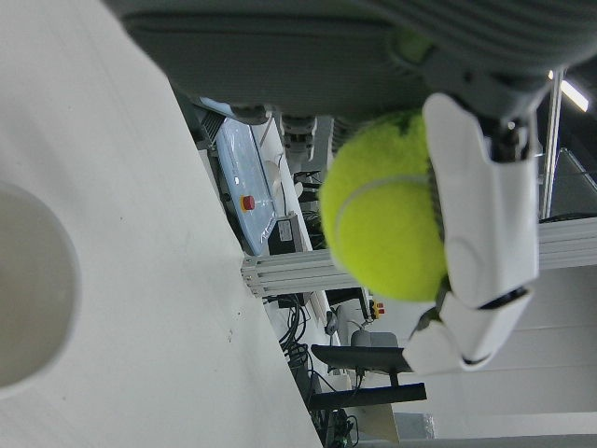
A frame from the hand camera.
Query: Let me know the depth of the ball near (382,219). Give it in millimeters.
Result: Approximately 112 millimeters.
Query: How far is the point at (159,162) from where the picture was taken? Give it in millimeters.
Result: Approximately 506 millimeters.
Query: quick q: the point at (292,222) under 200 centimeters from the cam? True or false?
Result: True.
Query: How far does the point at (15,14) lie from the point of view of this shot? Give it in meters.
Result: Approximately 0.331 meters.
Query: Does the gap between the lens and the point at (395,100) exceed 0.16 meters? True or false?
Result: False.
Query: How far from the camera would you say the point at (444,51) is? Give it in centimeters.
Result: Approximately 7.4 centimeters.
